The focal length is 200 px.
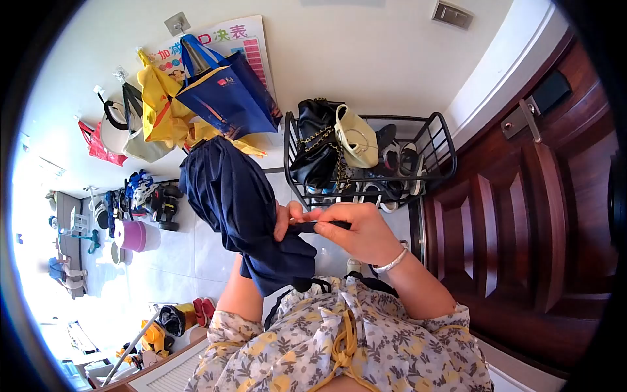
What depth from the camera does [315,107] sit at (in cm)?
60.8

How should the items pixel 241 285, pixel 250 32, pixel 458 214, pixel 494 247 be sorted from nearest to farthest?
pixel 241 285 < pixel 250 32 < pixel 494 247 < pixel 458 214

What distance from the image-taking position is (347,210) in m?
0.25

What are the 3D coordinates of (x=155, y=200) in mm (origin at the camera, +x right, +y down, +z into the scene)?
(-1278, -5, 1178)

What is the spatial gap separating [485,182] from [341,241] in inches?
30.94

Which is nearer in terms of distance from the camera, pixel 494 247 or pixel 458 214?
pixel 494 247

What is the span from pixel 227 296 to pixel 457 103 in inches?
37.92

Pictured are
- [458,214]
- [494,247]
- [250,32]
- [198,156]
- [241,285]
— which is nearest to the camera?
[198,156]

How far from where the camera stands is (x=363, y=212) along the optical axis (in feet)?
0.80

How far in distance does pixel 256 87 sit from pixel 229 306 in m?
0.58

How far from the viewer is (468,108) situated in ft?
1.72

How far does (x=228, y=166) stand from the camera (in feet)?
0.52

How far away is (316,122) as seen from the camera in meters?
0.61

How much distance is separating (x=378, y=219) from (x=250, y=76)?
523mm

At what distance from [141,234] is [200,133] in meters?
1.56

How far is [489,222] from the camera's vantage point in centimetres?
60.0

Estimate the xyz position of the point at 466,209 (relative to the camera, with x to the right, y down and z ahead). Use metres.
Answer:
(0.727, 0.039, 0.790)

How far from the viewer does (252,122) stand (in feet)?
2.32

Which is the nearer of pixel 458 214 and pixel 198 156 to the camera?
pixel 198 156

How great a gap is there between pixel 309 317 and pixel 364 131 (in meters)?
0.60

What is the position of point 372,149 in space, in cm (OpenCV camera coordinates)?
(18.3, -17.8, 65.5)

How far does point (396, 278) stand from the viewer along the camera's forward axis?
0.827ft
